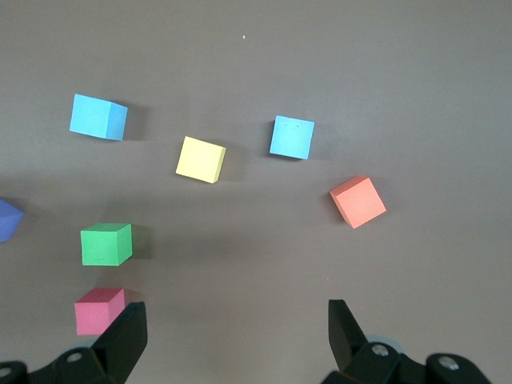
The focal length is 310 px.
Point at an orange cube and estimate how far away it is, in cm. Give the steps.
Position in the image: (356, 198)
Edges: (347, 182), (368, 220)
Span in the image = sqrt((368 - 347)^2 + (220 - 182)^2) = 43 px
Actual span: about 7.1 cm
Depth = focal length * actual span / span in the image = 310 * 7.1 / 43 = 51.2 cm
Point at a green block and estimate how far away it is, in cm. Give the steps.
Position in the image: (106, 240)
Edges: (106, 223), (106, 265)
Span in the image = 265 - 223 = 42 px
Actual span: about 7.3 cm
Depth = focal length * actual span / span in the image = 310 * 7.3 / 42 = 53.9 cm
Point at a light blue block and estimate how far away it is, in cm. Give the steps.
Position in the image: (97, 118)
Edges: (94, 136), (102, 100)
Span in the image = sqrt((102 - 94)^2 + (136 - 100)^2) = 37 px
Actual span: about 5.8 cm
Depth = focal length * actual span / span in the image = 310 * 5.8 / 37 = 48.6 cm
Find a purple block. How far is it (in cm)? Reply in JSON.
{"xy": [11, 215], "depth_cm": 54.1}
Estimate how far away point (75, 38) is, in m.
0.53
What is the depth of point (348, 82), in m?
0.53
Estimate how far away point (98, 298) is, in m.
0.54
